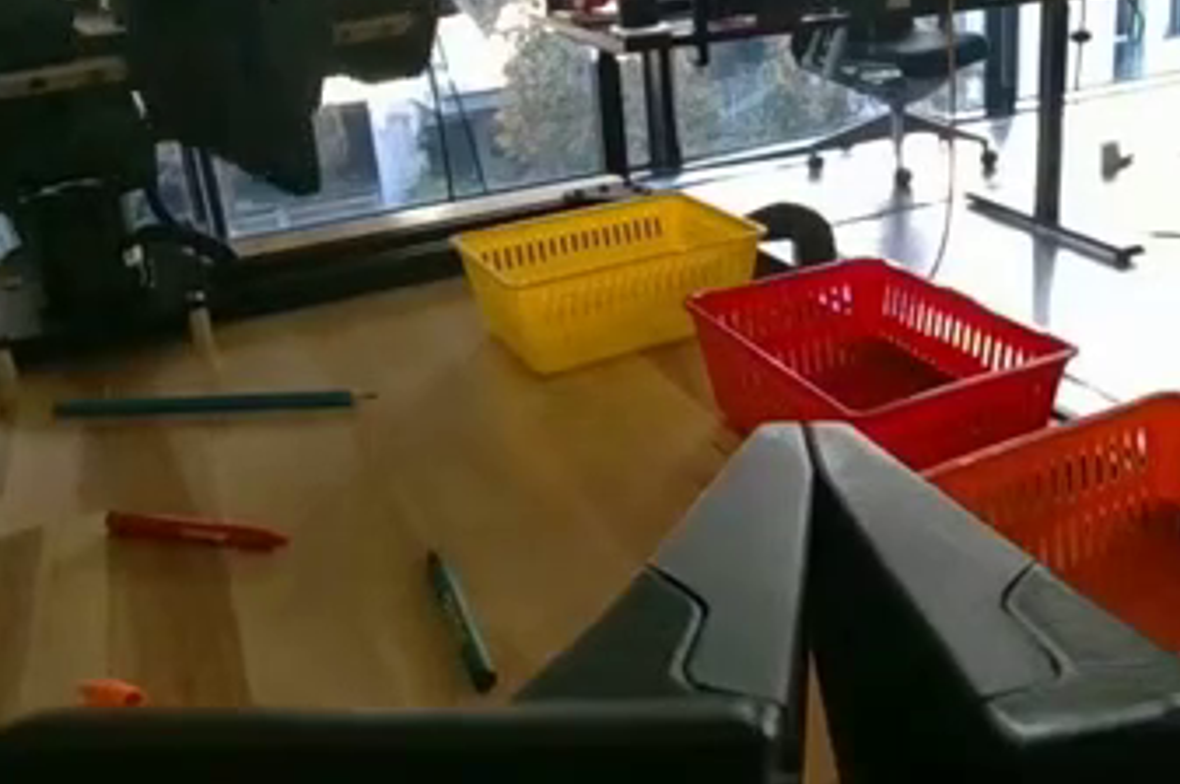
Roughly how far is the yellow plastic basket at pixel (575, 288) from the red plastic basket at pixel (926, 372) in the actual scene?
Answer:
around 0.182 m
